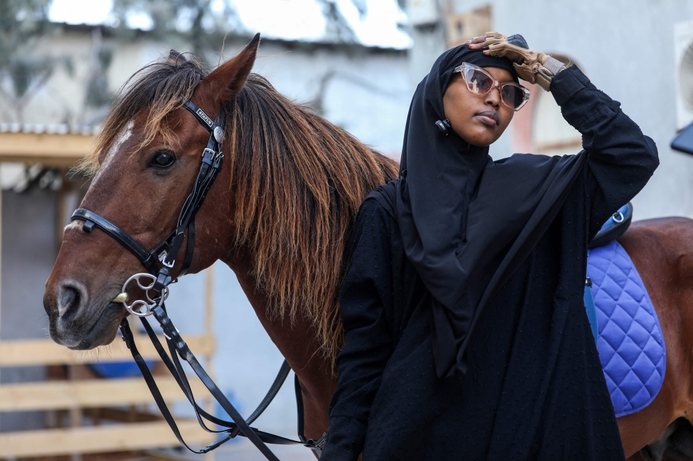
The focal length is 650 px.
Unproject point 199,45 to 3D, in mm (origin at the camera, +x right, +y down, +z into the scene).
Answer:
(-2275, -2878, 10023)

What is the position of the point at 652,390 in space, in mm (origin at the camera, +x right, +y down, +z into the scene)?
(1041, 544, 2197)

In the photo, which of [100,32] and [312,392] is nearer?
[312,392]

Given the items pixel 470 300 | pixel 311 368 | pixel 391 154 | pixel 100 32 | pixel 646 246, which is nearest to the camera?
pixel 470 300

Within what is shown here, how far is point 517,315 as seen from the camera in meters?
1.55

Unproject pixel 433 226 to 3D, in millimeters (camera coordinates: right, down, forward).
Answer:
(198, -10, 1472)

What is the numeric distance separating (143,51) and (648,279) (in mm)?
9125

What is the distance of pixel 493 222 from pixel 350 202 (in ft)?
1.73

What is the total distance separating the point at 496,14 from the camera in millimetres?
6801

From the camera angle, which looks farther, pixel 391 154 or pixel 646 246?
pixel 391 154

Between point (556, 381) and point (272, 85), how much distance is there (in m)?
1.22

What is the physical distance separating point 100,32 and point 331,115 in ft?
12.2

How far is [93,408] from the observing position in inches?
271

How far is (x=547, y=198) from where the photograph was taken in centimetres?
150

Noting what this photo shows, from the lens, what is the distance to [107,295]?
1.64 m

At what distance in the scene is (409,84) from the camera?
35.4 ft

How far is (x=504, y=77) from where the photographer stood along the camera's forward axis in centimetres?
161

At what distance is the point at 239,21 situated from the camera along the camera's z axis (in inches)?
405

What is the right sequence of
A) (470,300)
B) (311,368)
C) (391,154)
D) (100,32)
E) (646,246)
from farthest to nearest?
(100,32) → (391,154) → (646,246) → (311,368) → (470,300)

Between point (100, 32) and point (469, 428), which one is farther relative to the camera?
point (100, 32)

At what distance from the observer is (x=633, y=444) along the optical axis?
2279 mm

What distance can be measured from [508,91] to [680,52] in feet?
13.2

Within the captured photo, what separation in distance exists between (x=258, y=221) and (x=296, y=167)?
0.63 ft
